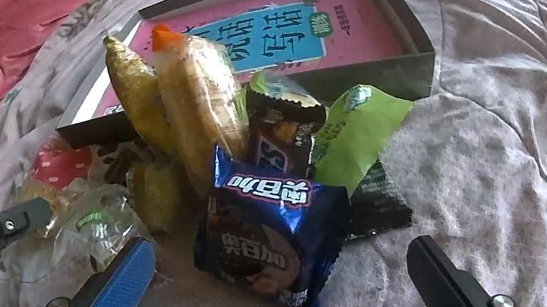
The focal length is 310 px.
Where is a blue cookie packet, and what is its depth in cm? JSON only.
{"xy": [273, 232], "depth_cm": 11.4}
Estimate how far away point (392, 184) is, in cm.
13.8
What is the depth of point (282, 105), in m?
0.139
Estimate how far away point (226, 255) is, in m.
0.134
